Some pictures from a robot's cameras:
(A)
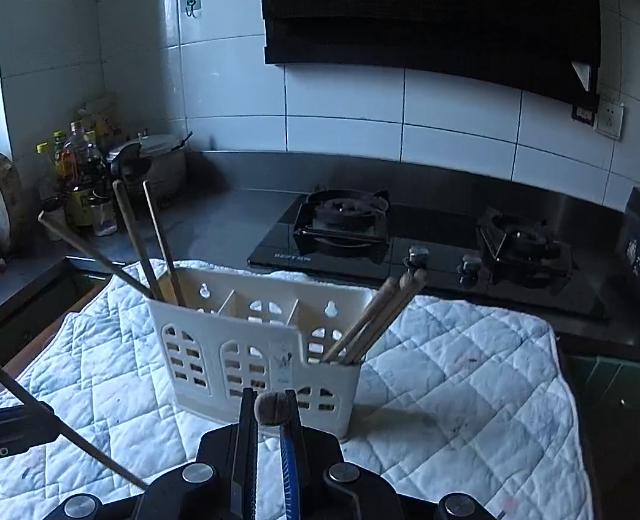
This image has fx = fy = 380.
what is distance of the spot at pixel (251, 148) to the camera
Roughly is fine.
109 cm

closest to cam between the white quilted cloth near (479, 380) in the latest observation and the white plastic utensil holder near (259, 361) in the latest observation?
The white plastic utensil holder

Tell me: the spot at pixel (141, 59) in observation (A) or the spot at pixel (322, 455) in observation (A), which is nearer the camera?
The spot at pixel (322, 455) in observation (A)

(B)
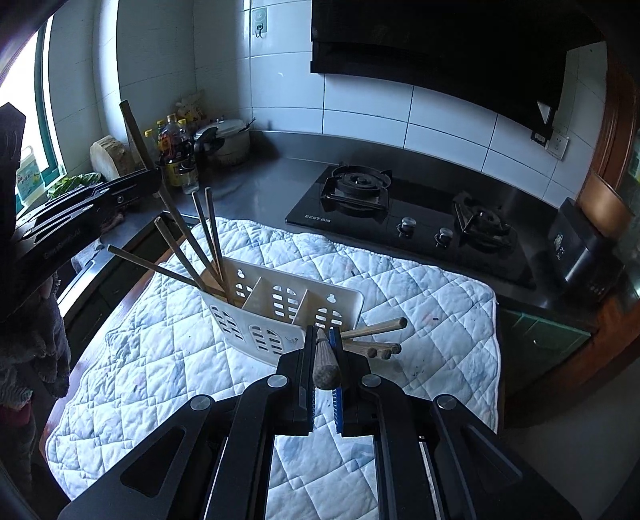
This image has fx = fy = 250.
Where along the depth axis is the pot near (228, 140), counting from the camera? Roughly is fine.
80 cm

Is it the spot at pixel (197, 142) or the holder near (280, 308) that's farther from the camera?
The spot at pixel (197, 142)

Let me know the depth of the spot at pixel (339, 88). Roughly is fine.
72 cm

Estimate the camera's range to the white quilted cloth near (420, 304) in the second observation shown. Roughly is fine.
43 cm

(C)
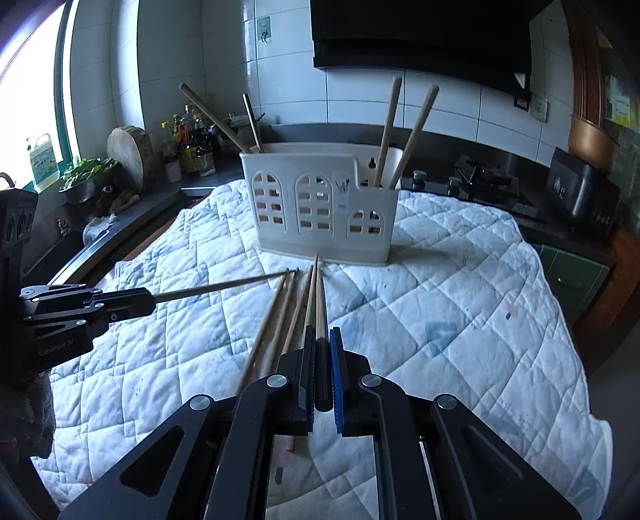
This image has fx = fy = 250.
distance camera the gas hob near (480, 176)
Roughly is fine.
62 cm

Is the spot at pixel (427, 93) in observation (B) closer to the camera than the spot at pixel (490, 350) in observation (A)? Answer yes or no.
No

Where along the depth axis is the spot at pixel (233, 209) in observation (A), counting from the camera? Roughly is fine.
96 cm

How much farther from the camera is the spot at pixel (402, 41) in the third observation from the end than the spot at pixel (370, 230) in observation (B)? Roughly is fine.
19 cm

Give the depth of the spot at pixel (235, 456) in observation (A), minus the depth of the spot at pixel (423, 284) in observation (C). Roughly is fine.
-20 cm

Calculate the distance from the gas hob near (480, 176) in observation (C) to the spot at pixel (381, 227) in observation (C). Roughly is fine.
61 cm

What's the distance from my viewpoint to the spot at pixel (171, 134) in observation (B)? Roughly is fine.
65 cm

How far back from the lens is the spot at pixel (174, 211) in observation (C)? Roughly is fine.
71 cm

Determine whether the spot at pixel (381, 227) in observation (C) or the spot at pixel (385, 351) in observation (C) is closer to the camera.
The spot at pixel (385, 351) in observation (C)

